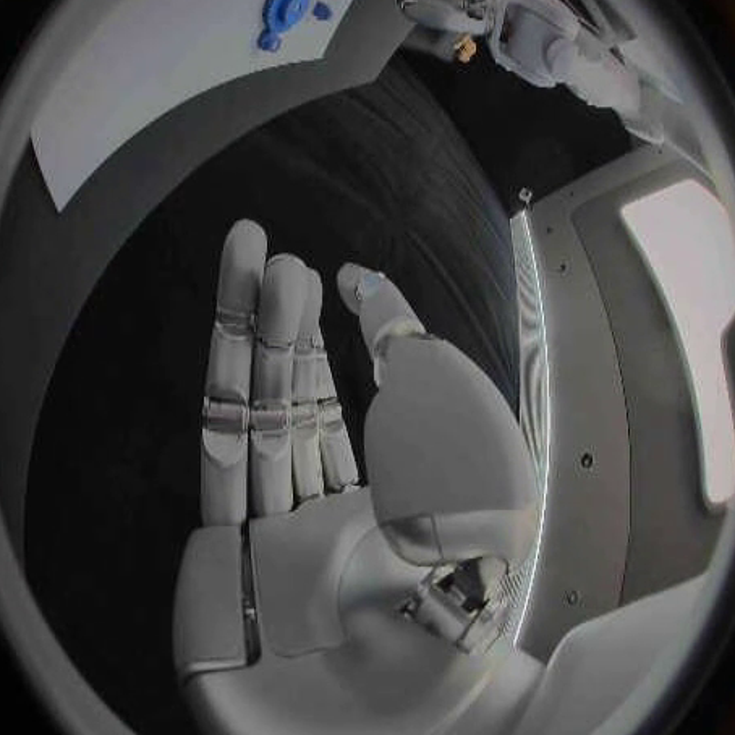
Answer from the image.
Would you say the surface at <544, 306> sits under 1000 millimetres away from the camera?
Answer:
No
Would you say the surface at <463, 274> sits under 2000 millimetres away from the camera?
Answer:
Yes
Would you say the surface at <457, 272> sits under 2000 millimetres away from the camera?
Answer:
Yes
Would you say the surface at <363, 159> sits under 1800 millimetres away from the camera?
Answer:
Yes
